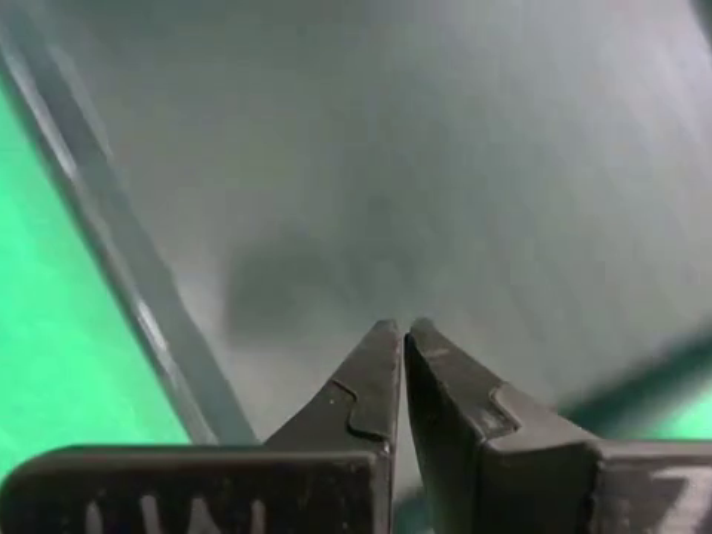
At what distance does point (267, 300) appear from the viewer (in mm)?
238

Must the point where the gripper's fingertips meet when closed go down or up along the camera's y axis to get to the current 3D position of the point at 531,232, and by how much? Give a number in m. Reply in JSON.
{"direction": "up", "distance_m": 0.037}

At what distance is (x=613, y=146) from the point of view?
0.820 ft

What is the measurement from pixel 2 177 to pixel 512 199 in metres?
0.246

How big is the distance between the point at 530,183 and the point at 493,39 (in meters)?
0.075

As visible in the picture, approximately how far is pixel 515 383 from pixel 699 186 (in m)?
0.146

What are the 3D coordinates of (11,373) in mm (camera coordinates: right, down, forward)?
(-163, 50, 229)

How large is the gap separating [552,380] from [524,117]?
138 mm

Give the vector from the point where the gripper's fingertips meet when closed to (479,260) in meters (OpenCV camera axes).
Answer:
(0.051, -0.022, 0.137)

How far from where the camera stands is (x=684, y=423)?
10.13 inches

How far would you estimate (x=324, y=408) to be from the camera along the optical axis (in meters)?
0.066

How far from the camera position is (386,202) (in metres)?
0.241

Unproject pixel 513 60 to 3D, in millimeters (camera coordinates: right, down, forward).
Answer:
(81, -106, 244)

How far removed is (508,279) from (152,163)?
0.607 feet

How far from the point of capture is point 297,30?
235 mm

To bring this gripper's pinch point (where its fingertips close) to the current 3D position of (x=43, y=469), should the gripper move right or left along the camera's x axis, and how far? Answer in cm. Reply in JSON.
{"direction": "left", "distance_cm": 3.5}

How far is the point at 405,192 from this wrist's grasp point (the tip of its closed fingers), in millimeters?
145

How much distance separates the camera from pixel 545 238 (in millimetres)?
248

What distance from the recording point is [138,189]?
0.231 meters

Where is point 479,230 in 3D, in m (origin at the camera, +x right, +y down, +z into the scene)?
(0.064, -0.019, 0.246)

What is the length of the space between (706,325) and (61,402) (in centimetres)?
33.5

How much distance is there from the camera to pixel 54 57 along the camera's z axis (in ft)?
0.737
